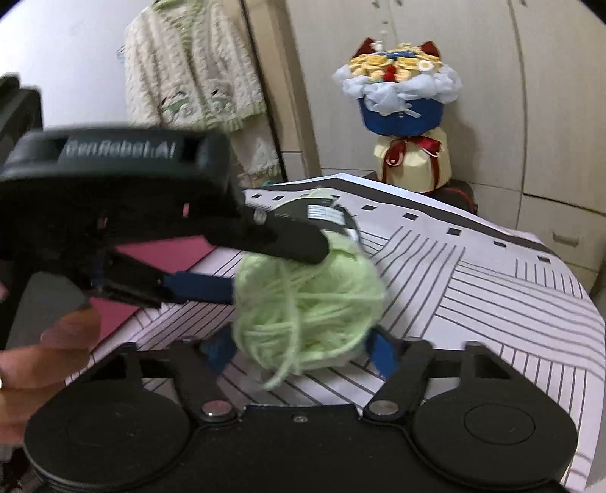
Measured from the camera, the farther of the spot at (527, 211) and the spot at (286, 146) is the spot at (286, 146).
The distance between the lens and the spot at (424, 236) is 0.270 m.
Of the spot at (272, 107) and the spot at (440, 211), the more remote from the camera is the spot at (272, 107).
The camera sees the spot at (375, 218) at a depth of 0.310 m.
